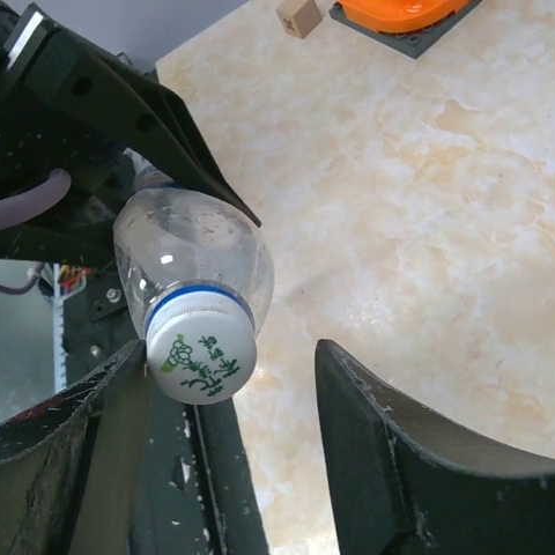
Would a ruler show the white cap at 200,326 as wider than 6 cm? Nope
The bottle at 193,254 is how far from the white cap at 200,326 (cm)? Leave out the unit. 4.9
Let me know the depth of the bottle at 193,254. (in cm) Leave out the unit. 17.7
